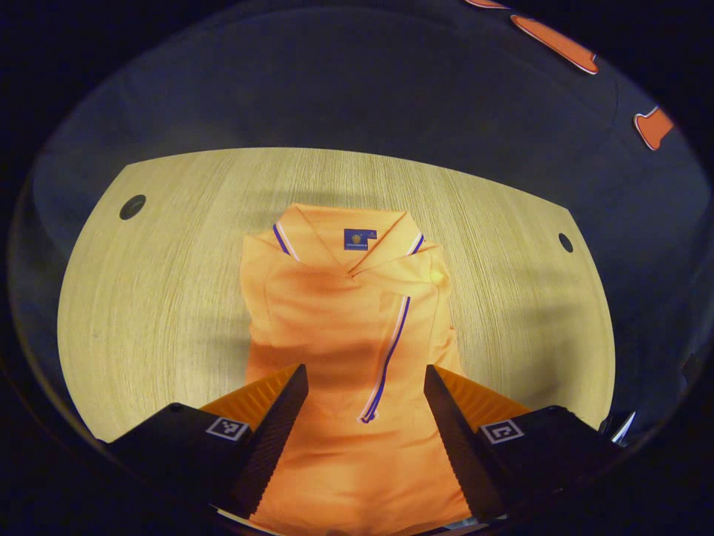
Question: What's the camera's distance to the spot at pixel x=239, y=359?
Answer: approximately 7.9 inches

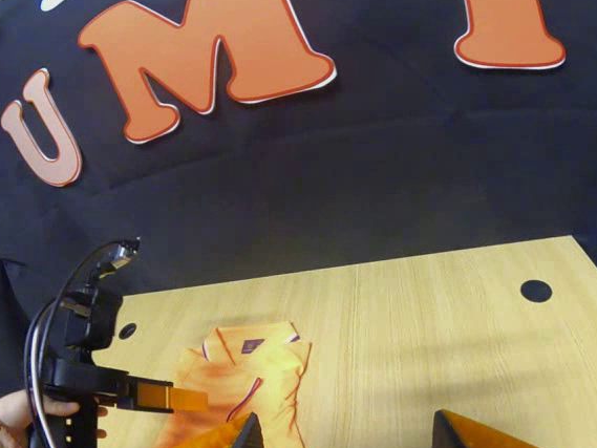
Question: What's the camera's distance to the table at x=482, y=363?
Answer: approximately 14.6 inches

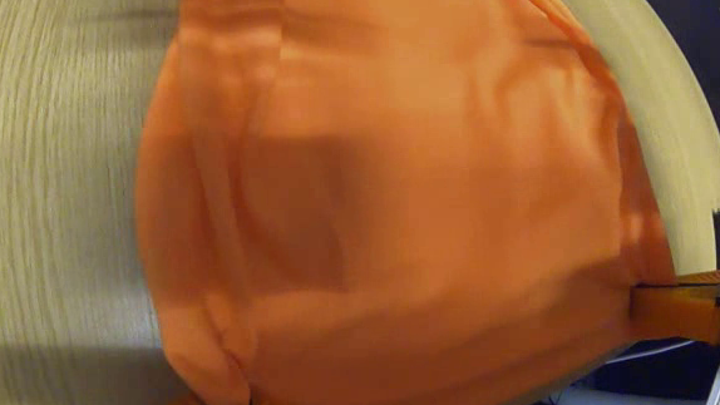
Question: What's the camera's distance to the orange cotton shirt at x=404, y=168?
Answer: approximately 6.7 inches

